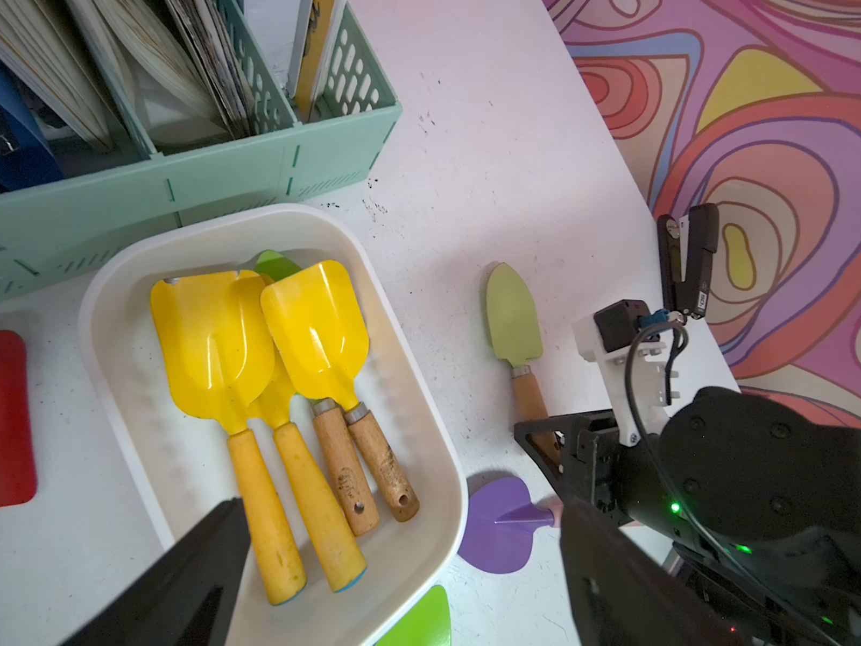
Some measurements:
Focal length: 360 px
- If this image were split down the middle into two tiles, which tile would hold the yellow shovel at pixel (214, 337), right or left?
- left
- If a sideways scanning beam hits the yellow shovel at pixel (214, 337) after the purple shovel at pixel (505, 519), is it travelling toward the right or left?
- left
